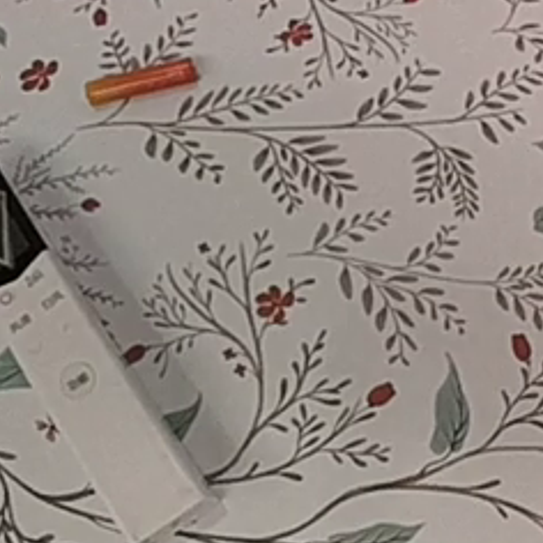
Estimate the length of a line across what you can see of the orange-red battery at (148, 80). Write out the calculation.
Physical size ~ 4.5 cm
Endpoints: (86, 96), (197, 69)
Apparent size = sqrt((197 - 86)**2 + (96 - 69)**2) = 114 px
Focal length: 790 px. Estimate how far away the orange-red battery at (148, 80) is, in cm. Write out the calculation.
Distance = focal length * physical size / apparent size = 790 * 4.5 / 114 = 31.2 cm
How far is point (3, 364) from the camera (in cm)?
27.6
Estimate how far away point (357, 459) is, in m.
0.25
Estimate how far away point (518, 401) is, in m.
0.24
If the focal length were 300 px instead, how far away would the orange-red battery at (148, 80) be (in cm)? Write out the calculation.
Distance = focal length * physical size / apparent size = 300 * 4.5 / 114 = 11.8 cm
